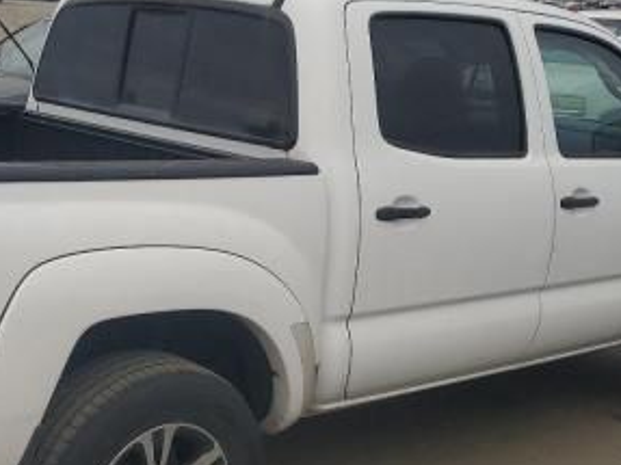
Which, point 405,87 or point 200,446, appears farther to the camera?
point 405,87

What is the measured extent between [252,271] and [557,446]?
2.40 metres

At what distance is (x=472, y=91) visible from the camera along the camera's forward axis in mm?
4177

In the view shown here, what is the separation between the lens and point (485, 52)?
4.28m

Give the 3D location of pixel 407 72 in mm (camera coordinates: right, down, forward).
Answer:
(312, -522, 3932)

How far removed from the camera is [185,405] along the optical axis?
3202 millimetres

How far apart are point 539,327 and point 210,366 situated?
1369mm

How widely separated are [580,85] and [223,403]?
2.24m

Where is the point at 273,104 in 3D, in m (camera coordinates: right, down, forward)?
(-0.12, -0.40, 3.72)

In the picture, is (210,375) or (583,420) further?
(583,420)

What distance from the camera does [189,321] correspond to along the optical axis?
3443 mm

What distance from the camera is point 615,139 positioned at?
485cm

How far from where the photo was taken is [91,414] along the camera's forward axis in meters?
2.99

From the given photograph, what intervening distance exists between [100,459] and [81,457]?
0.22 ft

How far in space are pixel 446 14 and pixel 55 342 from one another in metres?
1.95

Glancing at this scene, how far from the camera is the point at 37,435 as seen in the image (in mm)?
2994

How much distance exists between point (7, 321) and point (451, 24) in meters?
2.07

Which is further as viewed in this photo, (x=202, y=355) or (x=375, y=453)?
(x=375, y=453)

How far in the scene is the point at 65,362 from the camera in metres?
2.96

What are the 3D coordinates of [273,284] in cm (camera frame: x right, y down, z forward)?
(-11, 15, 338)

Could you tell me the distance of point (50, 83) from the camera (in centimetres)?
470

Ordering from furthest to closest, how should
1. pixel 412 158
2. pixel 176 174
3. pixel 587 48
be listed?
pixel 587 48
pixel 412 158
pixel 176 174

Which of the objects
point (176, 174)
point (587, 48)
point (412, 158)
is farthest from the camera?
point (587, 48)
